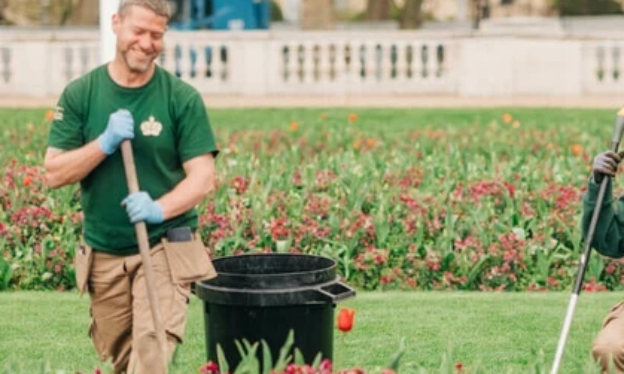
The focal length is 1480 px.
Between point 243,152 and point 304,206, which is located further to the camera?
point 243,152

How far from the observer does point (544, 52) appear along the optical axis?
2405 cm

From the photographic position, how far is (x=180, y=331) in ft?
18.4

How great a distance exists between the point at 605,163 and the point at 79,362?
3.04 metres

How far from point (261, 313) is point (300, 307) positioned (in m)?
0.14

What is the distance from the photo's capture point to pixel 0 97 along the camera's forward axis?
2465cm

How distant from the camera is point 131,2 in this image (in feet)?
17.5

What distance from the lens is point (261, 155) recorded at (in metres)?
12.7

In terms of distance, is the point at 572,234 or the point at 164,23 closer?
the point at 164,23

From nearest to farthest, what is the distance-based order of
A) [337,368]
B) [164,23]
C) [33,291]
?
1. [164,23]
2. [337,368]
3. [33,291]

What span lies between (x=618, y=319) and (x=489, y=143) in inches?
306

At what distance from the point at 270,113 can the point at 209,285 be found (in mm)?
14380

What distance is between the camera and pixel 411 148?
13.2m

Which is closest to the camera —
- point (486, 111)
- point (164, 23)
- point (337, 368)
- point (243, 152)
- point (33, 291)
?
point (164, 23)

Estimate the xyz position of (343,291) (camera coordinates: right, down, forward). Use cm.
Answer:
(12, 39, 554)

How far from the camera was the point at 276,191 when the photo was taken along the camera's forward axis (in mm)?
10278

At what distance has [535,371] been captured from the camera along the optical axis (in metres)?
4.69

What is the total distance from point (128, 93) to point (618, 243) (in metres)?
1.94

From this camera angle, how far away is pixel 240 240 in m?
9.33

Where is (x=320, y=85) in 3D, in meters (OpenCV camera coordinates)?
(0.15, -1.69, 24.78)

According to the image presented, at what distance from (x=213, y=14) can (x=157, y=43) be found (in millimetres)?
36799

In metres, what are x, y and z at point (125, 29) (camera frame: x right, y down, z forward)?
(-0.66, -0.56, 5.34)

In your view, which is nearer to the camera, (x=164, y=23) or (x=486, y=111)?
(x=164, y=23)
